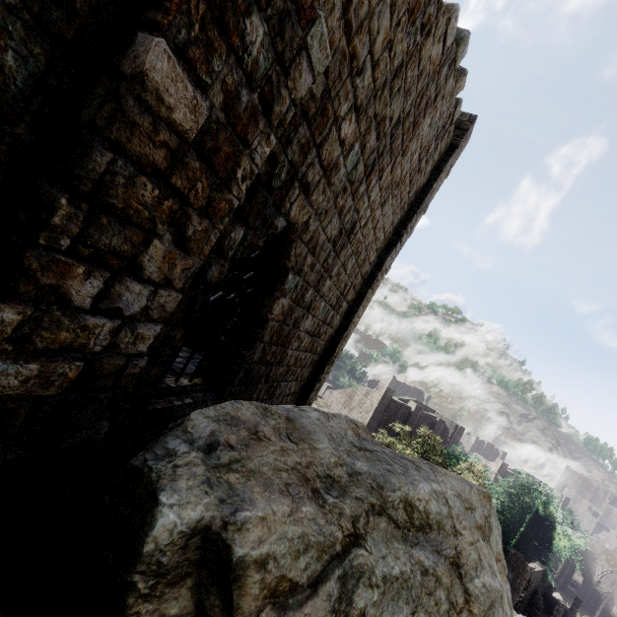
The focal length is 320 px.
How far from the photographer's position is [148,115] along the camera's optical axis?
1.83 m

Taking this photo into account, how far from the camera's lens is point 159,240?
2337mm

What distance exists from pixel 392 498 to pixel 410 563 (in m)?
0.61

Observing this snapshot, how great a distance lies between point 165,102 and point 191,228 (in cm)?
90

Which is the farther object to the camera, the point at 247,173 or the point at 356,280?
the point at 356,280

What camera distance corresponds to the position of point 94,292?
2.09 m

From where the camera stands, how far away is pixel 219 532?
6.28 feet

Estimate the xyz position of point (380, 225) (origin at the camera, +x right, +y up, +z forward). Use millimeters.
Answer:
(2060, 2366, 8976)

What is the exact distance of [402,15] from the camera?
432 centimetres

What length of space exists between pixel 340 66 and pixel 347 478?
4641 mm

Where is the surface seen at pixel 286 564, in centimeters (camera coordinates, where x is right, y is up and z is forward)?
(-15, -172, 211)

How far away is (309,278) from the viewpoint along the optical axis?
642 centimetres

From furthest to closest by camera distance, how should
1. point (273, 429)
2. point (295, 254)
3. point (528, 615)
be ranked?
point (528, 615) → point (295, 254) → point (273, 429)

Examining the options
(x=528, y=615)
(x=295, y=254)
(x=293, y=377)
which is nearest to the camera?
(x=295, y=254)

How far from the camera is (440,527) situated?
12.2 ft

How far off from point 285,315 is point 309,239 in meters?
1.61

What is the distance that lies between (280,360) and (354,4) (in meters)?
6.04

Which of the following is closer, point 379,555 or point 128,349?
point 128,349

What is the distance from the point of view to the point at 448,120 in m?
9.25

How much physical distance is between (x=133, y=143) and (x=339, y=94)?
3138mm

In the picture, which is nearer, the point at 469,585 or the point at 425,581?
the point at 425,581

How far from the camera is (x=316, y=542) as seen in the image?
95.0 inches

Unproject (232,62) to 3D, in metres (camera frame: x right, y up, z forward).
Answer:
(-0.51, 1.65, 2.12)
